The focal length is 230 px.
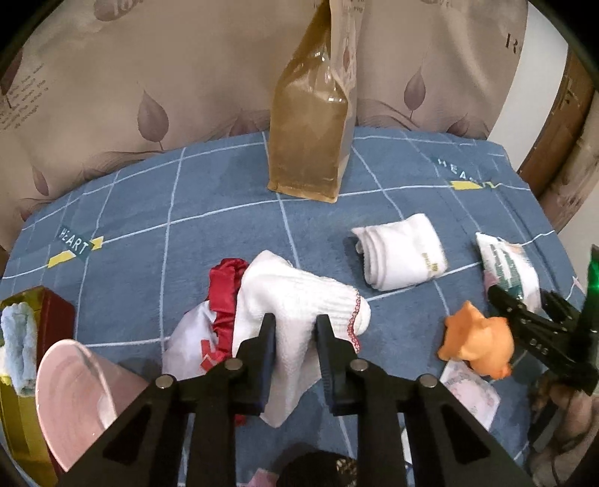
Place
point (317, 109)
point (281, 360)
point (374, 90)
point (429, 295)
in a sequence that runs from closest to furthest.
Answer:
point (281, 360), point (317, 109), point (429, 295), point (374, 90)

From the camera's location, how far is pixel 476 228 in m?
0.231

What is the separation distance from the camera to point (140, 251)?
0.661 feet

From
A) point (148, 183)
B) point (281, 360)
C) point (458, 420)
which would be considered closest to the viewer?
point (458, 420)

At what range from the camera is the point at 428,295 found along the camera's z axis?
0.183 meters

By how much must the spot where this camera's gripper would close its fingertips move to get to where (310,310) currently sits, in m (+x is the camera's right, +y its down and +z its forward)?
(0.008, -0.008, -0.016)

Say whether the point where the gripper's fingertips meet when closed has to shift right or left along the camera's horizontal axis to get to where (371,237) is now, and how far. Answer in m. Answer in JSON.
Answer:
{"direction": "right", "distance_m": 0.061}

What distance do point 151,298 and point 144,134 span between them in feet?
0.881

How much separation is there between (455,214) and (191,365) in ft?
1.063

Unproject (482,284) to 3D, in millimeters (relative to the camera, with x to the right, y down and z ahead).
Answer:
(205, 29, 188)

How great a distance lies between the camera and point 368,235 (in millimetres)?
177

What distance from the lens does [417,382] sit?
6.5 centimetres

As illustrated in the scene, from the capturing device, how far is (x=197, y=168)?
270 mm

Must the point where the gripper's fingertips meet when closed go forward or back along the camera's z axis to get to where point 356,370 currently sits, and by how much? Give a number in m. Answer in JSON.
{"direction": "back", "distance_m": 0.058}

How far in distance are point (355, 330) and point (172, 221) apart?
0.211 meters

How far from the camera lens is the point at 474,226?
232mm

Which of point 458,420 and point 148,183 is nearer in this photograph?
point 458,420

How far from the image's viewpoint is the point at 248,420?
0.129 metres

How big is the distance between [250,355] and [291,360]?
0.086ft

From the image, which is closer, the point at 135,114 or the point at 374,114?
the point at 135,114

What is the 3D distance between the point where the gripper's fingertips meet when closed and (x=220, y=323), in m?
0.052

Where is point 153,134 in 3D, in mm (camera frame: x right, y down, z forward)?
(-223, -193, 271)

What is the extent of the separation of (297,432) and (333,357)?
94 mm

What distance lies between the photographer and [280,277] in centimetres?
12.0

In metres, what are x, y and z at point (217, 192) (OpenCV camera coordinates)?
(-0.089, -0.074, 0.245)

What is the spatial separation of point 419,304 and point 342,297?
0.100 m
